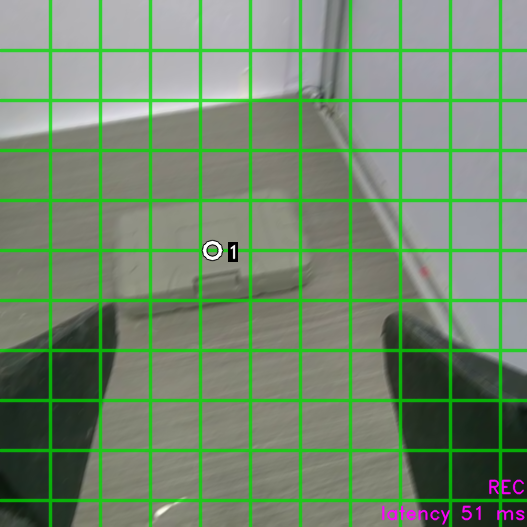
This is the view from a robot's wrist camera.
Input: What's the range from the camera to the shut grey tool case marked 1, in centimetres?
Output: 48.9
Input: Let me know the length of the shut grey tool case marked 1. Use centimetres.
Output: 20.1
